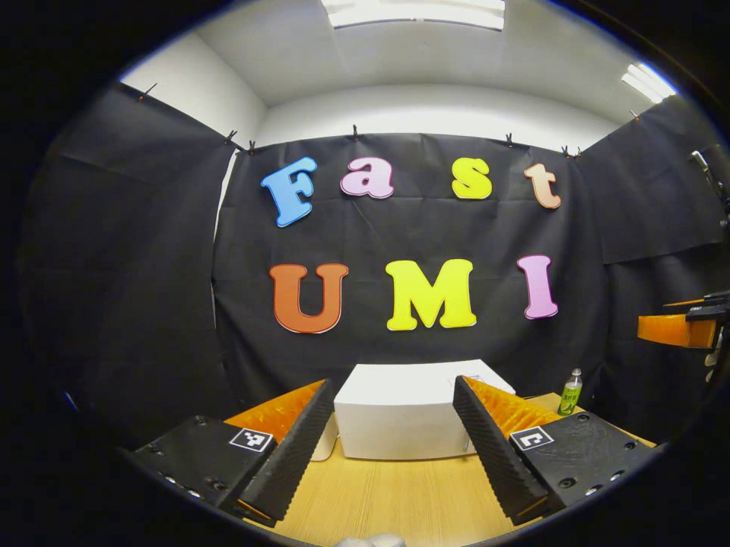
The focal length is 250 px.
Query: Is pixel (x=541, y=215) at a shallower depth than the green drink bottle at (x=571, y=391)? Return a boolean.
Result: False
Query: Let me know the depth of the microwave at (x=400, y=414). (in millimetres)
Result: ~403 mm
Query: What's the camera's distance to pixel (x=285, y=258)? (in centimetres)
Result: ~91.1 cm
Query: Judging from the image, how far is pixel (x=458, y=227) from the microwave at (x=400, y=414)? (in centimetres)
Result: ~77.0 cm
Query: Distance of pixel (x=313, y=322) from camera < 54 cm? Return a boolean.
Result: False
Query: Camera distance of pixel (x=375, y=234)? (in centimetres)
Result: ~91.7 cm
